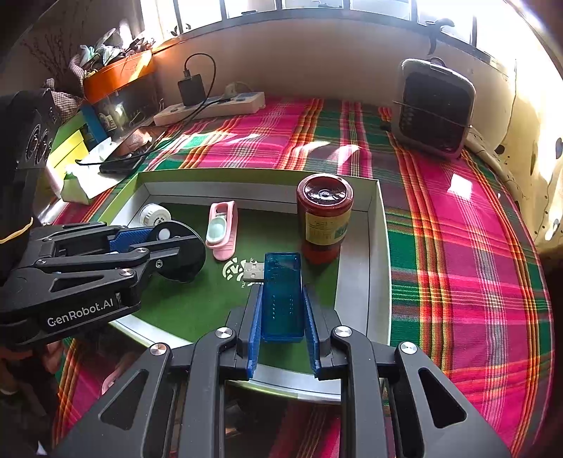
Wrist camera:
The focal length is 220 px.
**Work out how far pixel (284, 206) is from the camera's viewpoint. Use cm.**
18.3 cm.

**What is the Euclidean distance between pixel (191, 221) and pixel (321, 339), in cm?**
15.9 cm.

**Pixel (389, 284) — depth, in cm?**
9.9 cm.

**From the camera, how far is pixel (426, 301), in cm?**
12.4 cm.

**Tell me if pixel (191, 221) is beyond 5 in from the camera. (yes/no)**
Yes.

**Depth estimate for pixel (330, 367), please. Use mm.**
65 mm.

